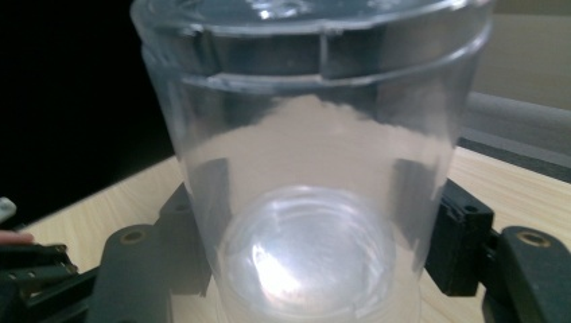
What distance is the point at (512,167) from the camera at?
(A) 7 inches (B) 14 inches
B
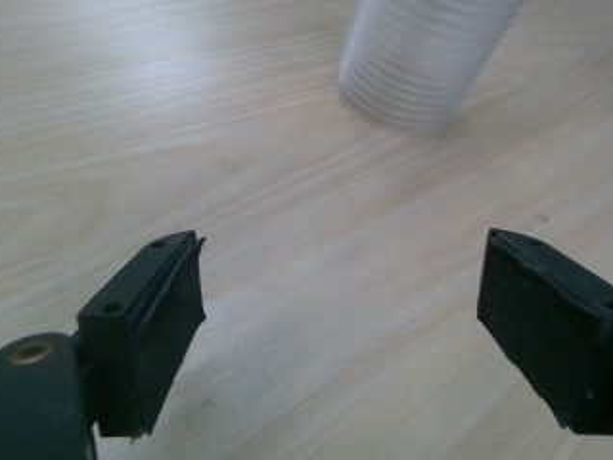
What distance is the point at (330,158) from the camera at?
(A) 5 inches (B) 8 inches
B
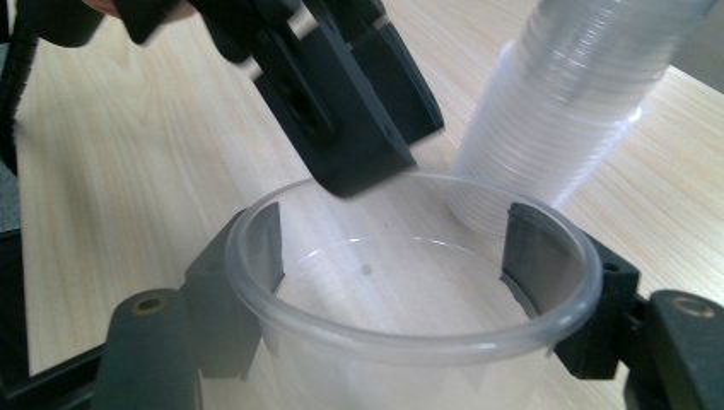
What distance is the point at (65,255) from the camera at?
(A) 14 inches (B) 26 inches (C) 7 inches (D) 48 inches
C
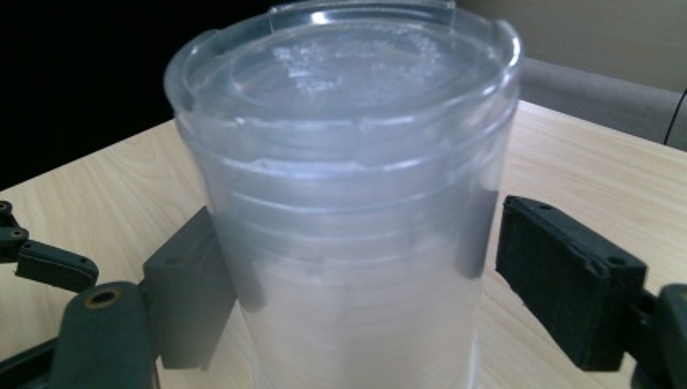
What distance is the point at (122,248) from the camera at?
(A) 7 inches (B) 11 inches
B
